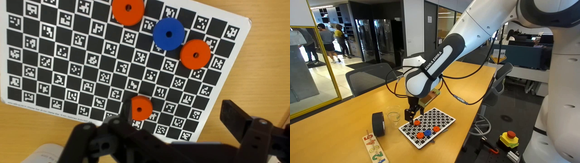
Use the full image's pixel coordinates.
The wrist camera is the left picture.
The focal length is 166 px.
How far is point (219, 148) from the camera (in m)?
0.09
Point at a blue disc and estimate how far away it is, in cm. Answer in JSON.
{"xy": [167, 26], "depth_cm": 19.3}
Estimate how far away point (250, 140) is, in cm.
9.0
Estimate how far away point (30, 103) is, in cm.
24.2
